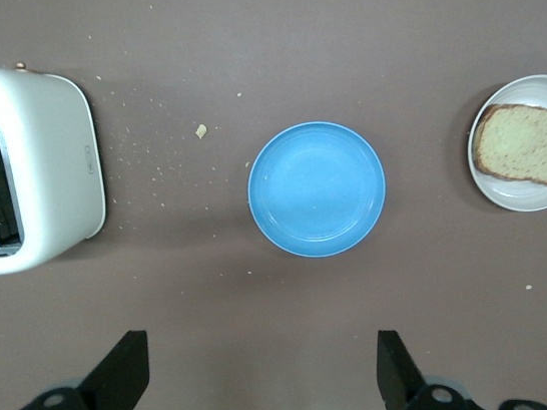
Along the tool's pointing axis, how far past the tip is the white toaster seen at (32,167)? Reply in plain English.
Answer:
24.7 centimeters more.
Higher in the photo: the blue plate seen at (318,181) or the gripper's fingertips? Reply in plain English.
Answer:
The blue plate seen at (318,181) is higher in the photo.
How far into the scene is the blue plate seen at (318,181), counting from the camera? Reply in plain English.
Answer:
I'd say 57.8 centimeters.
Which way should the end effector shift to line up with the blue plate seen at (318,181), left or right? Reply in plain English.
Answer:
Right, that's it.
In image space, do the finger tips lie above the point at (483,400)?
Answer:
Yes.
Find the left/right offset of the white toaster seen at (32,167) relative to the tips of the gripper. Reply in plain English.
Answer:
Maybe 26.0 centimeters to the left.
